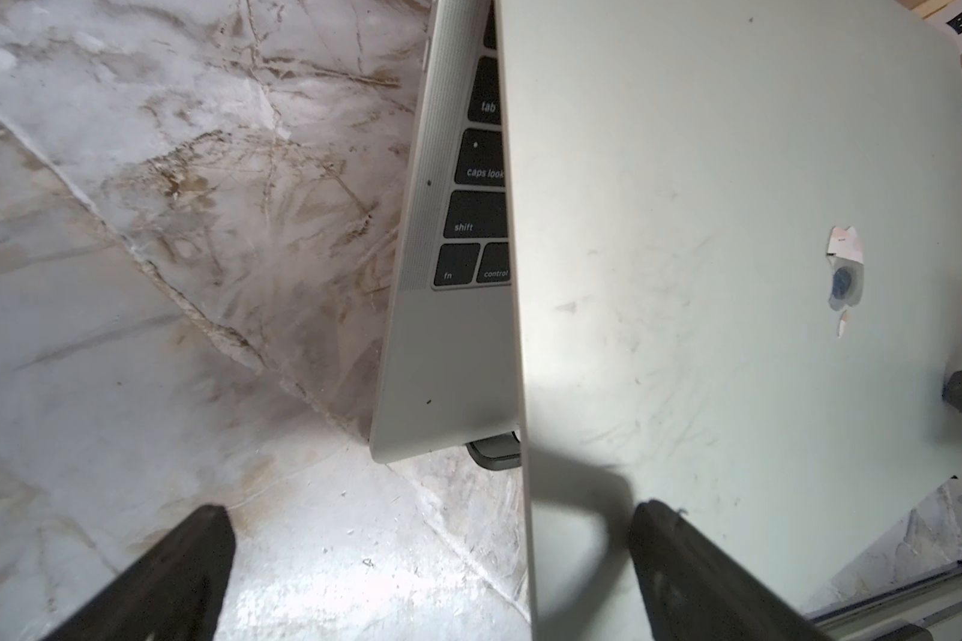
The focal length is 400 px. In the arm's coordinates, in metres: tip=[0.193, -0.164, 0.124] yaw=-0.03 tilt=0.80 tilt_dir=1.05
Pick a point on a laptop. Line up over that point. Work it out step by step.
Laptop: pixel (445, 370)
Going straight down, the gripper lands at: (333, 456)
Offset right in the picture ≈ 0.039 m
Offset up in the picture ≈ 0.037 m
Picture right, in the arm's axes = (cos(yaw), sin(yaw)) = (cos(-0.03), sin(-0.03)) = (1.000, -0.030)
Picture up, in the arm's axes = (-sin(yaw), cos(yaw)) = (0.030, 1.000)
Move = offset right × picture right + offset up × picture up = 0.039 × (1.000, -0.030) + 0.037 × (0.030, 1.000) = (0.040, 0.036) m
Target = tip + move = (0.193, -0.164) + (0.040, 0.036) = (0.233, -0.128) m
Length of the move = √(0.040² + 0.036²) = 0.054 m
Already lined up (within 0.02 m)? 0.054 ≥ 0.02, so no
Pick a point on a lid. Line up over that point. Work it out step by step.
Lid: pixel (740, 169)
Going straight down, the gripper lands at: (333, 456)
Offset right in the picture ≈ 0.079 m
Offset up in the picture ≈ 0.086 m
Picture right, in the arm's axes = (cos(yaw), sin(yaw)) = (cos(-0.03), sin(-0.03)) = (1.000, -0.030)
Picture up, in the arm's axes = (-sin(yaw), cos(yaw)) = (0.030, 1.000)
Move = offset right × picture right + offset up × picture up = 0.079 × (1.000, -0.030) + 0.086 × (0.030, 1.000) = (0.082, 0.084) m
Target = tip + move = (0.193, -0.164) + (0.082, 0.084) = (0.275, -0.080) m
Length of the move = √(0.082² + 0.084²) = 0.117 m
Already lined up (within 0.02 m)? 0.117 ≥ 0.02, so no
